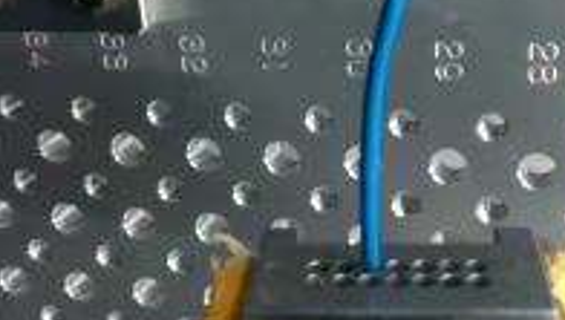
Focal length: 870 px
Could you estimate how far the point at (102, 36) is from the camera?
210 mm.
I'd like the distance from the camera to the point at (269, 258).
Roughly 123 mm from the viewpoint.
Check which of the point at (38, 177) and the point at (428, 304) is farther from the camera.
The point at (38, 177) is deeper.
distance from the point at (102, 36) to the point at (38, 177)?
I'd say 45 mm.
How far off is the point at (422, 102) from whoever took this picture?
190 mm from the camera.
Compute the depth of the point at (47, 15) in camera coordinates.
It's 208 mm away.
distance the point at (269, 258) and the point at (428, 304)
Best guess: 25 mm.
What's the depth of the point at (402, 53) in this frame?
187 mm or so.
